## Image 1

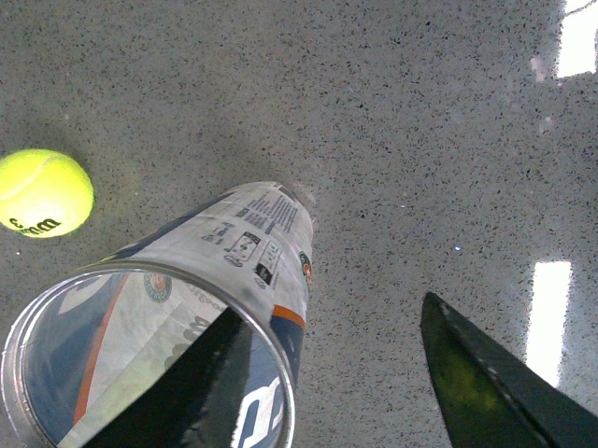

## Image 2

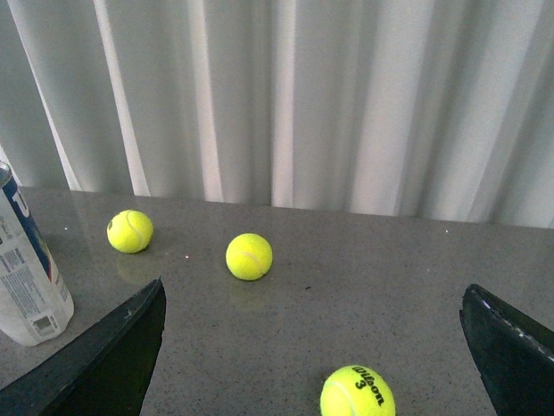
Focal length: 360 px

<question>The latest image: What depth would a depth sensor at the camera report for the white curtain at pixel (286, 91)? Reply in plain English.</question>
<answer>Roughly 59.8 centimeters.</answer>
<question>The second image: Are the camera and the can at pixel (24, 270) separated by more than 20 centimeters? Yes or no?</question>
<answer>Yes</answer>
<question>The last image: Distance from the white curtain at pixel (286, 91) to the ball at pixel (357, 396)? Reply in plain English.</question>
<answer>Somewhere around 46.8 centimeters.</answer>
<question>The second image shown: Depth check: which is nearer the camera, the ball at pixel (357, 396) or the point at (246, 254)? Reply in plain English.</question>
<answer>It looks like the ball at pixel (357, 396) is nearer.</answer>
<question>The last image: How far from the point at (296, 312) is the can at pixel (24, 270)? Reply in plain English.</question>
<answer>It's about 31.6 centimeters.</answer>
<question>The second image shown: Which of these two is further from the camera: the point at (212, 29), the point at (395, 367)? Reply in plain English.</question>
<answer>I'd go with the point at (212, 29).</answer>
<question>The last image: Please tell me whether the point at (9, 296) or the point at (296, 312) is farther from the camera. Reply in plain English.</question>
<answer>That's the point at (296, 312).</answer>
